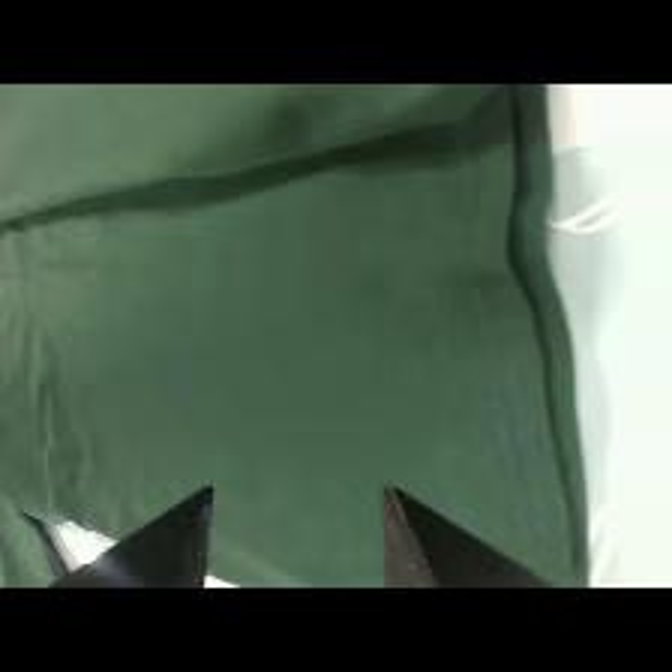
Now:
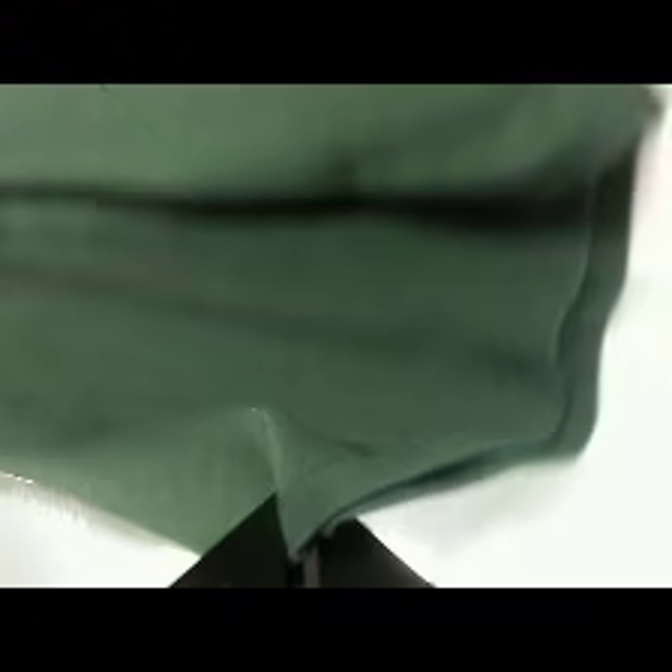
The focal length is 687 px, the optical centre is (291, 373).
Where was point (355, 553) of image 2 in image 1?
on the gripper
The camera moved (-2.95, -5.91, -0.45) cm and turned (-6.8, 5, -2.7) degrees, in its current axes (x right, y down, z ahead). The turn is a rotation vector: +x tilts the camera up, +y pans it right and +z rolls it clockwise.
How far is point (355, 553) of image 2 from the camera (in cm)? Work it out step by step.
In image 1: it moves with the camera, so can't triangulate
Depth ≈ 14.7 cm
